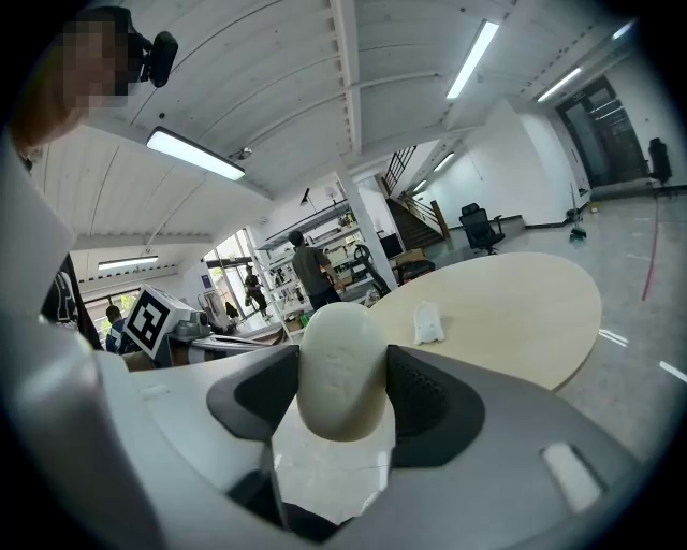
**Point [219, 349] or point [333, 165], which one's closer?**
Point [219, 349] is nearer the lens.

**Can you tell how far point [355, 164] is from the camera? (in feet)**
9.8 feet.

**From where this photo was taken, how far away is point [331, 259]? (in feet)**
I'd say 8.8 feet.

**what depth is point [320, 140] at
(in feet)**
The depth is 7.2 feet.

**depth of point [492, 286]
(in feet)**
Close to 1.7 feet.

**what depth is point [284, 132] at
(in feet)**
It's about 5.7 feet away.

